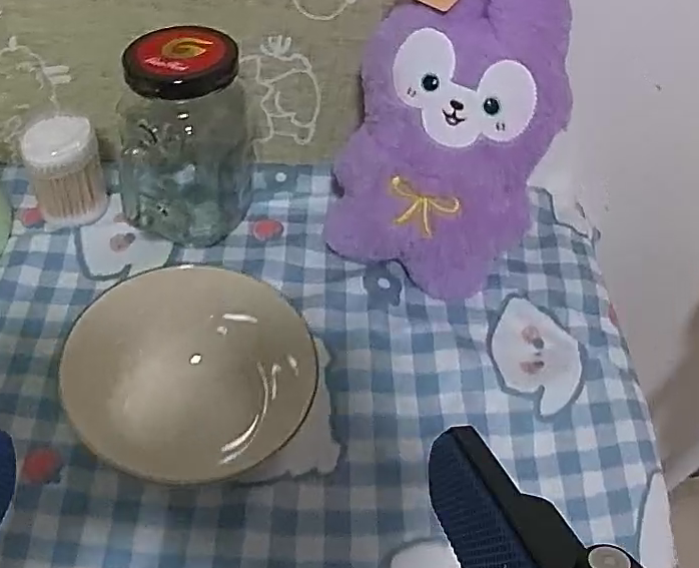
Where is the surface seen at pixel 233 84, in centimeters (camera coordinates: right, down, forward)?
(-6.9, -12.4, 36.4)

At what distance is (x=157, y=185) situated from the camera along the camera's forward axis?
380 millimetres

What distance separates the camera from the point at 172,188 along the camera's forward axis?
0.382m

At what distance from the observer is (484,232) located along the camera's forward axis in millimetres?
389

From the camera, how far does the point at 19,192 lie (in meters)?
0.446

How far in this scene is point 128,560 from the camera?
28.3 cm

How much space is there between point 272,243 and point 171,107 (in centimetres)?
13.4

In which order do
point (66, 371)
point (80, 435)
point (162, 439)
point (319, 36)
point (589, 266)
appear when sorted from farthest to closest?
point (589, 266), point (319, 36), point (162, 439), point (66, 371), point (80, 435)

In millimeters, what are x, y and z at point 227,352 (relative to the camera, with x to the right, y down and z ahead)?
(-66, 38, 334)

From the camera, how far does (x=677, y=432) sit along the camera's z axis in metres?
0.762

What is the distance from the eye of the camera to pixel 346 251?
0.429 metres

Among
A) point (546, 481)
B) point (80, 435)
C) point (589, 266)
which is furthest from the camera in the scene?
point (589, 266)

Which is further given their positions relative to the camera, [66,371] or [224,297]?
[224,297]

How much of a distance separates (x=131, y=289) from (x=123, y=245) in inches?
4.80

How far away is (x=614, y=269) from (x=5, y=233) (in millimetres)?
579

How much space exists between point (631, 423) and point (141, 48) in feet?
1.277

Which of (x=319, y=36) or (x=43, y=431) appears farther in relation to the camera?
(x=319, y=36)

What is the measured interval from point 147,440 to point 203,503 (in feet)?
0.153

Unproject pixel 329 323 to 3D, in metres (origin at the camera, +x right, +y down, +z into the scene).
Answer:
(-0.012, 0.025, 0.398)

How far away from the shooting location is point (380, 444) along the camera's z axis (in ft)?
1.150

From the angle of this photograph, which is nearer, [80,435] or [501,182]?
[80,435]

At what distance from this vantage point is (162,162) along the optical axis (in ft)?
1.197

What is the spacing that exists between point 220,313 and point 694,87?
1.414 feet
